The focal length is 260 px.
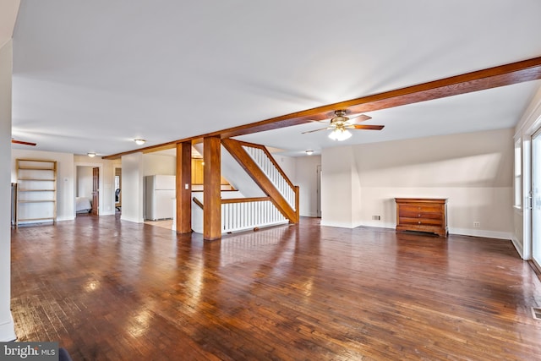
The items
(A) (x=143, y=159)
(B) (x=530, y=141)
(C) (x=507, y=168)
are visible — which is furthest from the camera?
(A) (x=143, y=159)

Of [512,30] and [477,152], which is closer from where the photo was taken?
[512,30]

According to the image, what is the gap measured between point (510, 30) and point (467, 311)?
244 cm

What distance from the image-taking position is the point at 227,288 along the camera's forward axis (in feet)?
10.1

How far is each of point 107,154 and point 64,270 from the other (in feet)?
22.6

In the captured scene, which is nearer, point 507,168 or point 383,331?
point 383,331

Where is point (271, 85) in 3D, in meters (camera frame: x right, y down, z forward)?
(0.01, -1.09, 3.04)

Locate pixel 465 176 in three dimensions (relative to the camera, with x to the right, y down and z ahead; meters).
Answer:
(4.43, -0.10, 6.00)

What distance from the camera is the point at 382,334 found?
2.15m

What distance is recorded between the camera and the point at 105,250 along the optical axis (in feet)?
16.0

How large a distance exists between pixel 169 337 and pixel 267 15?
251 cm

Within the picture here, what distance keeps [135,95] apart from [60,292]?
247cm

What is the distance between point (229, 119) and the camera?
15.0 ft

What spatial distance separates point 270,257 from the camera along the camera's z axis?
14.4 feet

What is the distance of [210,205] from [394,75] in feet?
14.0

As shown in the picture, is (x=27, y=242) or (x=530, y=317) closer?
(x=530, y=317)

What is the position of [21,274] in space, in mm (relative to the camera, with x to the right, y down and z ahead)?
(-3350, 1263, 3553)

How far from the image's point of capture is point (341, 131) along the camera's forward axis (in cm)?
374

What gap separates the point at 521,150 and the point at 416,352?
4.23 m

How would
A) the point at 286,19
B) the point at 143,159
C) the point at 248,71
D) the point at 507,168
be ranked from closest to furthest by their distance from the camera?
the point at 286,19
the point at 248,71
the point at 507,168
the point at 143,159

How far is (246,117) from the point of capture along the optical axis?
439 cm

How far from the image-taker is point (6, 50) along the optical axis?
205 centimetres

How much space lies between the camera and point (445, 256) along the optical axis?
174 inches
